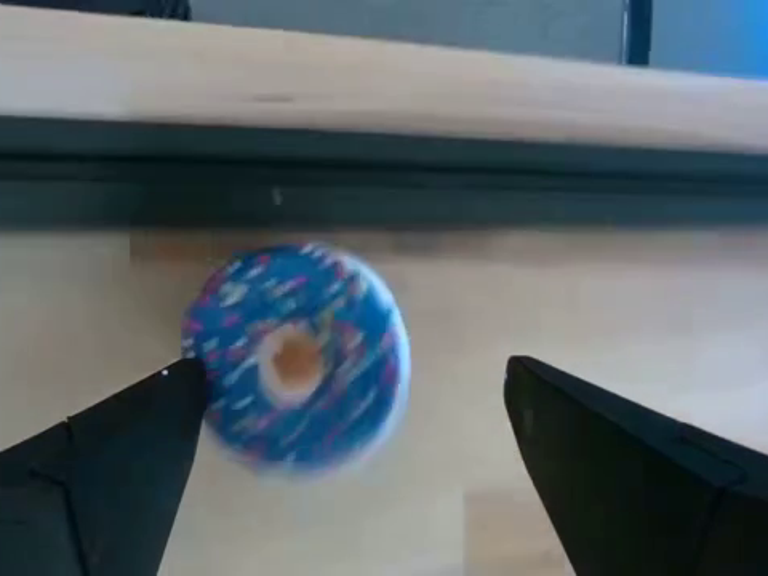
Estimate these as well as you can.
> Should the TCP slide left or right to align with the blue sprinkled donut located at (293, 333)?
Left
